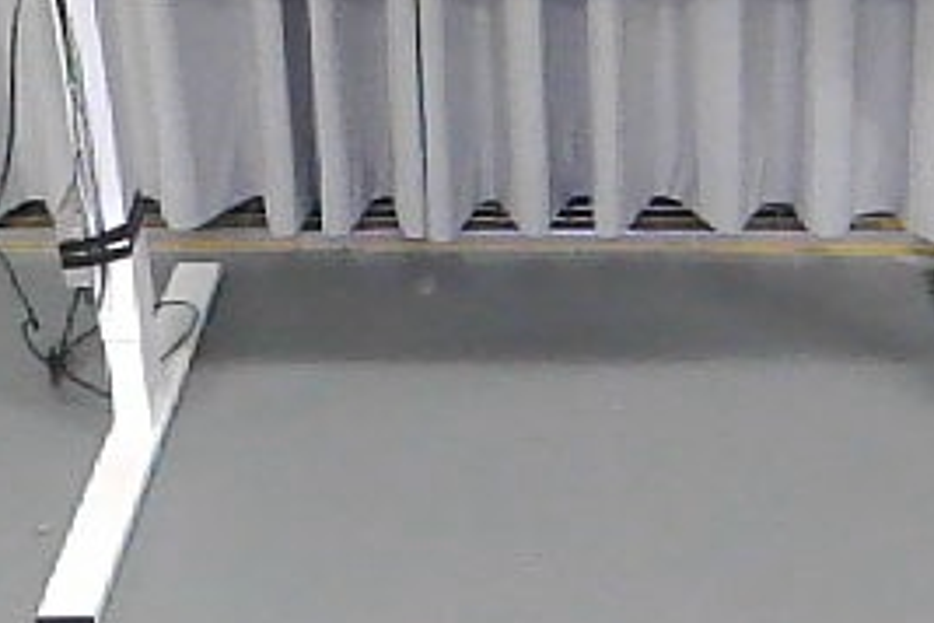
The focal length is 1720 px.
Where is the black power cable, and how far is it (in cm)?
(110, 229), 195.4 cm
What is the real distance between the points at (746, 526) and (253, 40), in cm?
96.0
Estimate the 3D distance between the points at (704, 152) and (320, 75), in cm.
54.5
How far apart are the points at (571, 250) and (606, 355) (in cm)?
25.3
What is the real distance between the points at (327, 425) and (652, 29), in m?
0.691
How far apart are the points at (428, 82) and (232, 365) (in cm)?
45.0
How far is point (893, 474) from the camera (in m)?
2.058
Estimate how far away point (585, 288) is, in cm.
240.8
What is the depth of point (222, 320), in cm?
232.3
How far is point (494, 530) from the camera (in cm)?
195.8
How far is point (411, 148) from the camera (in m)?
2.410
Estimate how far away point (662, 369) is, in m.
2.192
